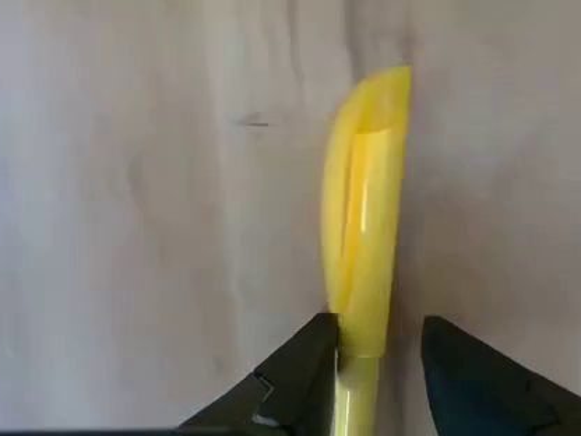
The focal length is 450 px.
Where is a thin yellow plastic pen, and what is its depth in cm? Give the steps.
Pixel: (365, 153)
Opposite edges: (326, 280), (390, 286)
Size in the image = sqrt((390 - 326)^2 + (286 - 280)^2) = 64 px
Actual size ≈ 1.3 cm
Distance from the camera = focal length * actual size / size in the image = 450 * 1.3 / 64 = 9.1 cm
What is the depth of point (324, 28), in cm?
8.6
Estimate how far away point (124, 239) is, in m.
0.090
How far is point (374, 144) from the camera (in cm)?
8.7
